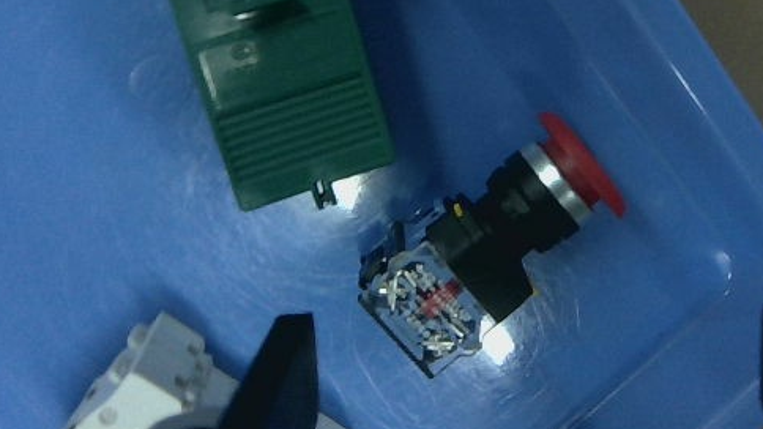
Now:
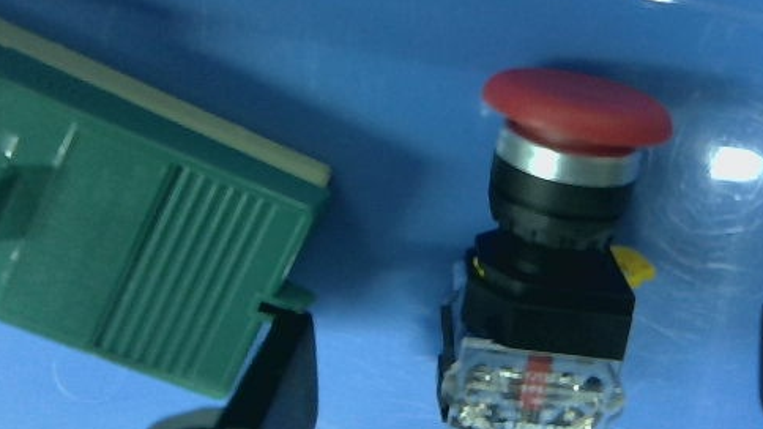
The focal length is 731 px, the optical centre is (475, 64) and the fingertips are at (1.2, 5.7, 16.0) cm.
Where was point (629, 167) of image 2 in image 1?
[584, 217]
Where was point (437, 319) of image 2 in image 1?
[388, 226]
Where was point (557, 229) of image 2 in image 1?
[524, 220]
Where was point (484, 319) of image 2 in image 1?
[445, 239]
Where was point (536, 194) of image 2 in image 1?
[533, 191]
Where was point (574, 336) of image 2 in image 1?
[485, 289]
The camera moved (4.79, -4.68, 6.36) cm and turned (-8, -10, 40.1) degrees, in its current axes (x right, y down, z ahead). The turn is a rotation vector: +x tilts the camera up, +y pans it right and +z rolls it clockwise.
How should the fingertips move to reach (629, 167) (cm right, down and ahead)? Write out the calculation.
Same point in image 1: (584, 217)
Lens distortion: small
Without the rotation = (584, 217) rotated by (8, 10, -40.1) degrees = (750, -28)
Parallax in y = -28 - 167 = -195 px
Pixels from centre = -28 - 64 = -92 px
Depth = (focal length * move down - pixels from centre * move ahead) / parallax = (731 * (-4.68) - (-92) * 6.36) / (-195) = (-3421.08 - (-585.12)) / (-195) = -2835.96 / (-195) = 14.5 cm
Right of the camera = (x - centre x) * depth / focal length = (629 - 475) * 14.5 / 731 = 3.1 cm
Down from the camera = (y - centre y) * depth / focal length = (167 - 64) * 14.5 / 731 = 2.0 cm
From the fingertips = (right, down, depth) - fingertips = (3.1, 2.0, 14.5) - (1.2, 5.7, 16.0) = (1.9, -3.7, -1.5) cm
Between the fingers? no
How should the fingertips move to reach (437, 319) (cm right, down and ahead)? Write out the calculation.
Same point in image 1: (388, 226)
Lens distortion: small
Without the rotation = (388, 226) rotated by (8, 10, -40.1) degrees = (595, 105)
Parallax in y = 105 - 319 = -214 px
Pixels from centre = 105 - 64 = 41 px
Depth = (focal length * move down - pixels from centre * move ahead) / parallax = (731 * (-4.68) - 41 * 6.36) / (-214) = (-3421.08 - 260.76) / (-214) = -3681.84 / (-214) = 17.2 cm
Right of the camera = (x - centre x) * depth / focal length = (437 - 475) * 17.2 / 731 = -0.9 cm
Down from the camera = (y - centre y) * depth / focal length = (319 - 64) * 17.2 / 731 = 6.0 cm
From the fingertips = (right, down, depth) - fingertips = (-0.9, 6.0, 17.2) - (1.2, 5.7, 16.0) = (-2.1, 0.3, 1.2) cm
Between the fingers? maybe
